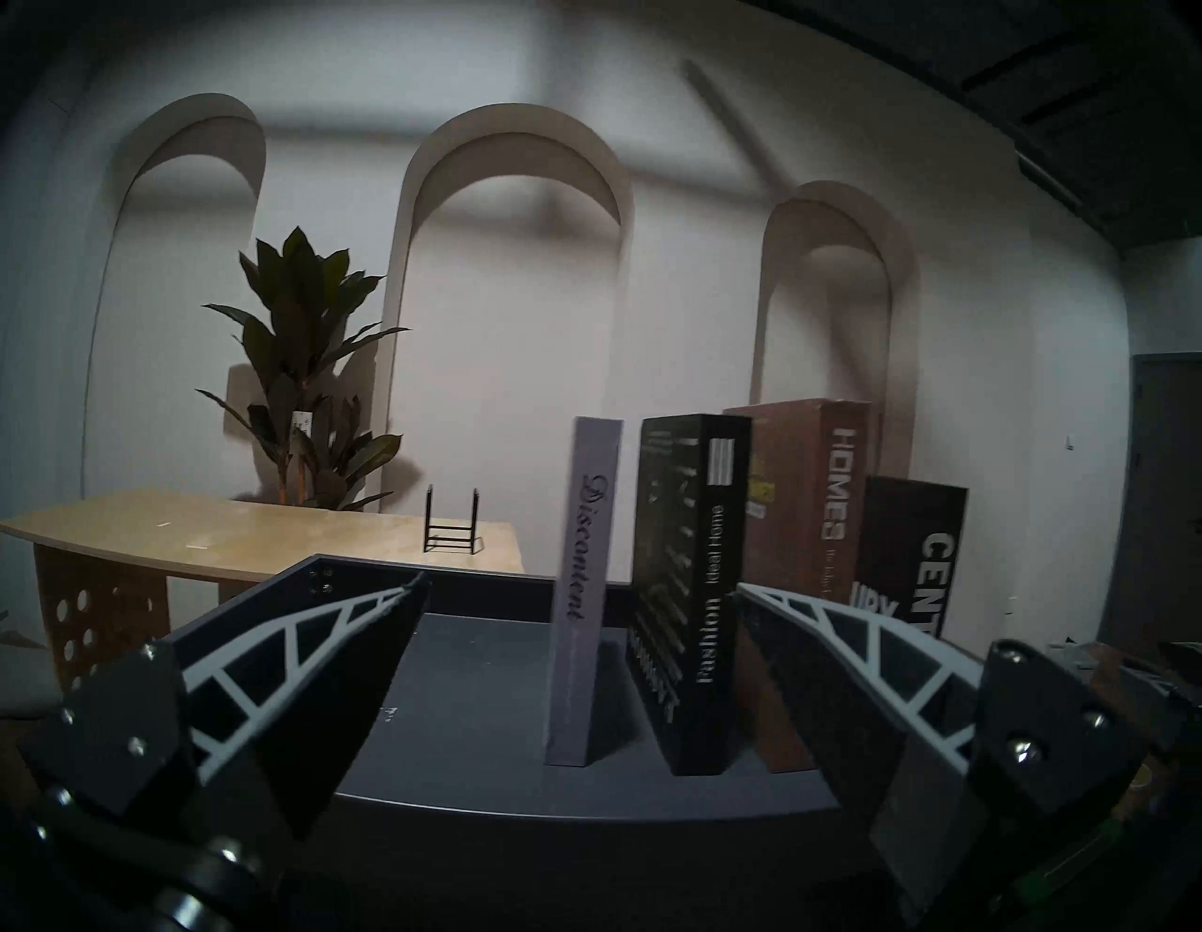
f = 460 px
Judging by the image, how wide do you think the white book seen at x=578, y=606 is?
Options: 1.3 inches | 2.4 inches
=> 1.3 inches
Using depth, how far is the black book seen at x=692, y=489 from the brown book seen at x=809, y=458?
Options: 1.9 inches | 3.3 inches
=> 3.3 inches
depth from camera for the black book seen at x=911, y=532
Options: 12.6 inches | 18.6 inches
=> 12.6 inches
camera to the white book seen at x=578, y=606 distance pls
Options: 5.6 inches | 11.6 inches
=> 11.6 inches
